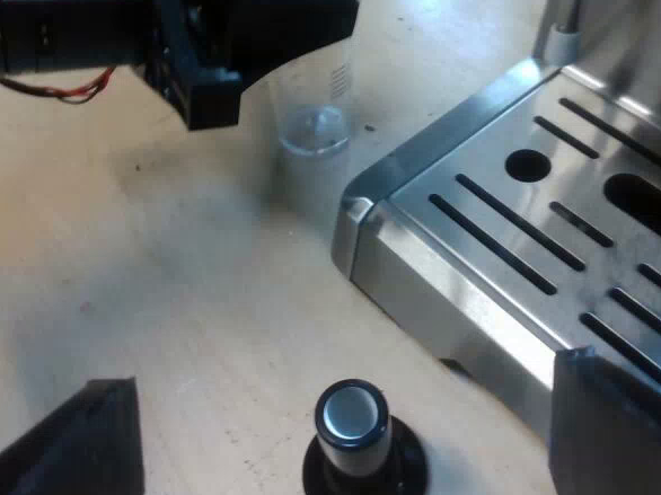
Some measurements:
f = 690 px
What's the additional depth of the point at (367, 332) compared with the tamper @ (354, 429)? (in mm)
97
